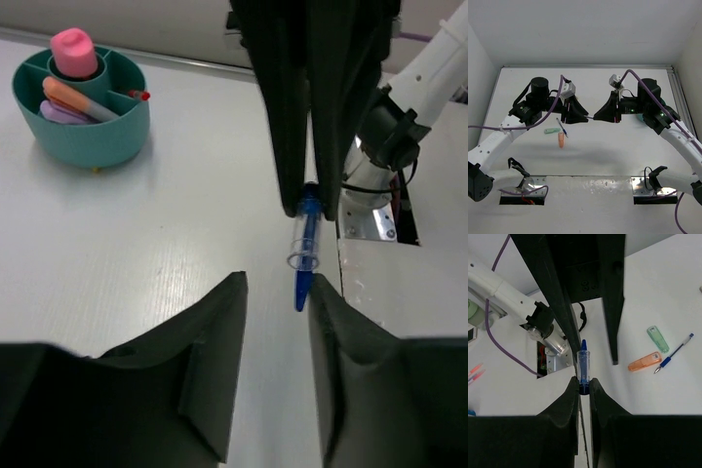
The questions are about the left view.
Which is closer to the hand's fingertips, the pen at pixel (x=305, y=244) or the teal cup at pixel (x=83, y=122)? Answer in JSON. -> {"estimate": "pen"}
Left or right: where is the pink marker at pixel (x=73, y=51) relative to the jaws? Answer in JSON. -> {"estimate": "left"}
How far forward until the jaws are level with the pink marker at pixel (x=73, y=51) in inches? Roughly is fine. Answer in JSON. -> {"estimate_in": 13}
